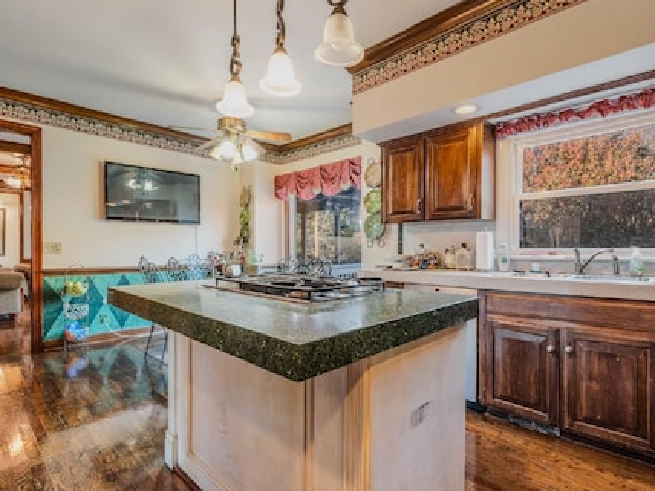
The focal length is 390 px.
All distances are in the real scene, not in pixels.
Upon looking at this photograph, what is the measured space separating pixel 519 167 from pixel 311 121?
2.40 meters

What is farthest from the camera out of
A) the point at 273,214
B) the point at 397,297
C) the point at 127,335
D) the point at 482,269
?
the point at 273,214

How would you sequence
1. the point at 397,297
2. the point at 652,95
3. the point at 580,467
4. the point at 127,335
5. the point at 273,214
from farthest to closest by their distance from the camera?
1. the point at 273,214
2. the point at 127,335
3. the point at 652,95
4. the point at 580,467
5. the point at 397,297

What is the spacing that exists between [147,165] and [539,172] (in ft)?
13.8

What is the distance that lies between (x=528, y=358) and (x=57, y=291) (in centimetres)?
445

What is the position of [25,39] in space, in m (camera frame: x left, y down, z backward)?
(2.11, -1.45, -2.84)

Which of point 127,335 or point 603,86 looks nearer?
point 603,86

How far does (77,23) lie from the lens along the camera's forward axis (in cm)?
263

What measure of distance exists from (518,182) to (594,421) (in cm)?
164

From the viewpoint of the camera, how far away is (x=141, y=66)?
3.19 m

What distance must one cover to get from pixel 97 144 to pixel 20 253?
6.29m

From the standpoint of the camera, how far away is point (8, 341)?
176 inches

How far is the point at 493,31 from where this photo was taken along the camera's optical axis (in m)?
2.27

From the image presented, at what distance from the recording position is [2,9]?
8.25 ft

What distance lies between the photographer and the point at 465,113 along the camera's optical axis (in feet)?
8.69

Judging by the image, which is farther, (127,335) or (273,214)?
(273,214)

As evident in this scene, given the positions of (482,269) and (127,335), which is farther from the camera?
(127,335)

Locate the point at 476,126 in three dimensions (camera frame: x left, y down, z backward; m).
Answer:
(-1.07, -0.85, -2.73)

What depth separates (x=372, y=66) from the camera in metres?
3.00

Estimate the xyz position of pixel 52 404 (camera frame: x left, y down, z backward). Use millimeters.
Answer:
(1840, 1075, -2672)

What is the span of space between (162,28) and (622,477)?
11.9ft

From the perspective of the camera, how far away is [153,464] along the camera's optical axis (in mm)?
1939

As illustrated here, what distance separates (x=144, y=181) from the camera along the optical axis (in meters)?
4.66
